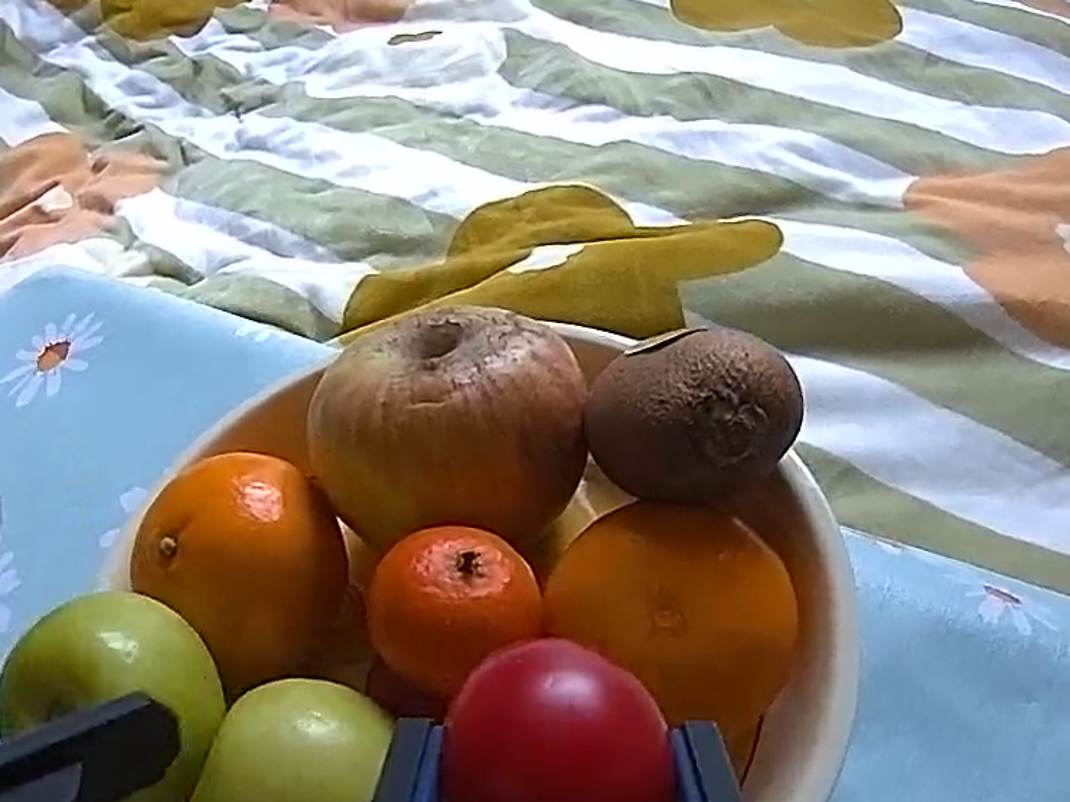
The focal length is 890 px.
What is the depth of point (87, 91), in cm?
87.9
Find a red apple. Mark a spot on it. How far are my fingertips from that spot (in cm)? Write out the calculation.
Where the fingertips would meet: pixel (557, 772), depth ~ 12.9 cm
Red apple: pixel (558, 755), depth ~ 10.2 cm
Ahead = object depth - fingertip depth = 10.2 - 12.9 = -2.7 cm
Right of the fingertips ~ 0.0 cm
Down from the fingertips ~ -1.0 cm
Straight-line distance = sqrt(ahead**2 + right**2 + down**2) = sqrt((-2.7)**2 + 0.0**2 + (-1.0)**2) = 2.9 cm
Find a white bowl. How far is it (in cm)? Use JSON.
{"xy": [815, 553], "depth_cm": 20.2}
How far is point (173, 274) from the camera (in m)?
0.711
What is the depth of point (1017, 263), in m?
0.542
